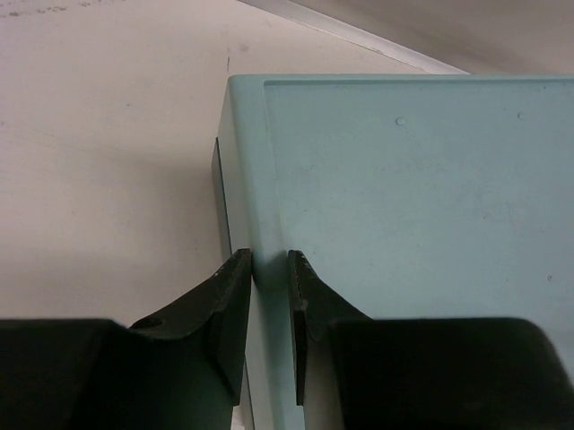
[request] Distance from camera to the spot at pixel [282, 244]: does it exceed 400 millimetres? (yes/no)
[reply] No
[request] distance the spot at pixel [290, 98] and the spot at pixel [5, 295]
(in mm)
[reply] 261 millimetres
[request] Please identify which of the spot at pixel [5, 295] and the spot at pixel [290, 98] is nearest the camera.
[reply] The spot at pixel [290, 98]
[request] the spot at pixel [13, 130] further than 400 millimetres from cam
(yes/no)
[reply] No
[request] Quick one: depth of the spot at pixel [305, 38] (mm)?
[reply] 352 millimetres
